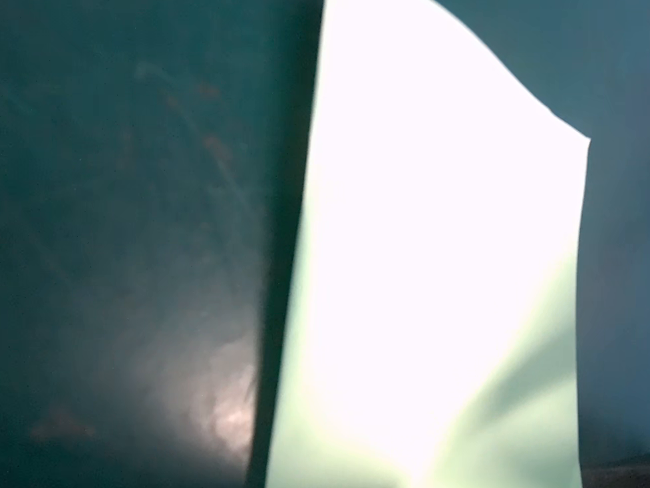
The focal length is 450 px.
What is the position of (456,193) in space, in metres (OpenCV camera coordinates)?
(0.028, -0.010, 0.091)

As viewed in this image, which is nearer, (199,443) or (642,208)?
(199,443)

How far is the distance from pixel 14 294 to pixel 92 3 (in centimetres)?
3.2

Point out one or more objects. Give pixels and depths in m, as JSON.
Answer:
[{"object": "paper", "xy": [431, 275], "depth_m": 0.090}]

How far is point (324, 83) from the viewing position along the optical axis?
7.3 cm

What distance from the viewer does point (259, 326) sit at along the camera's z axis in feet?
0.24

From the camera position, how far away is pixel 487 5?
94 mm

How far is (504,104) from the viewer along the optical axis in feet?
0.32

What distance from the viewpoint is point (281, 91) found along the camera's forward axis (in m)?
0.07

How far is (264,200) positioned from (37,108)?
1.08 inches

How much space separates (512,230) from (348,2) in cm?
6.0

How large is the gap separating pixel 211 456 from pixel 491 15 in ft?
0.32

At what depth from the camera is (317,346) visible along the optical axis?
77mm

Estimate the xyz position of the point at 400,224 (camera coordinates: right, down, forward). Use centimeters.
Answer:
(1.5, -0.3, 8.4)

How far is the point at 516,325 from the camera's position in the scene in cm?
10.8

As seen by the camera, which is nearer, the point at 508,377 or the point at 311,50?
the point at 311,50

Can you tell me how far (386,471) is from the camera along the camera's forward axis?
0.09 metres

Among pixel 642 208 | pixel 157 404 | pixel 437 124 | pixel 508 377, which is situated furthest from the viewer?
pixel 642 208
